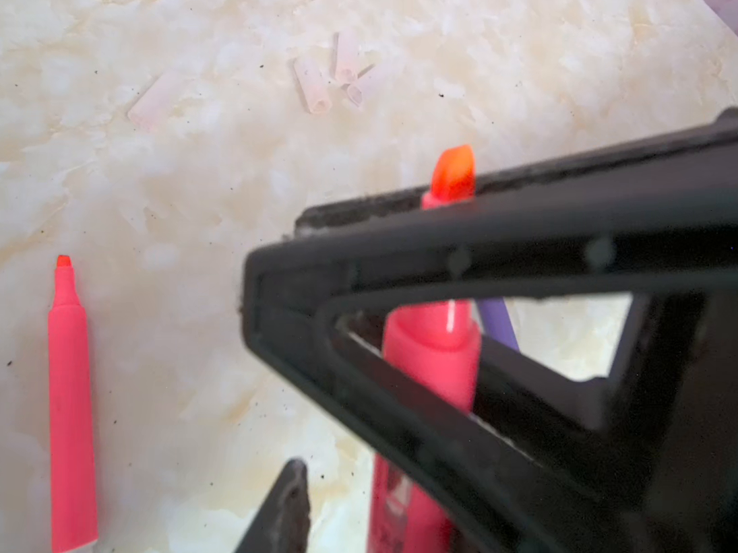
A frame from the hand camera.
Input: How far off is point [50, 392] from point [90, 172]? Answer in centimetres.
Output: 10.8cm
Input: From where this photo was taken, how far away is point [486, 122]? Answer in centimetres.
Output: 33.1cm
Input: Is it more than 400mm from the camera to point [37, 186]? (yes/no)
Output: No
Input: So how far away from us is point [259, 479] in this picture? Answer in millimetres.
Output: 226mm
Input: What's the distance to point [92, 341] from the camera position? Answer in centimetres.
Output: 22.4cm
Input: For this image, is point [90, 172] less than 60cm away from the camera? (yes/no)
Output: Yes
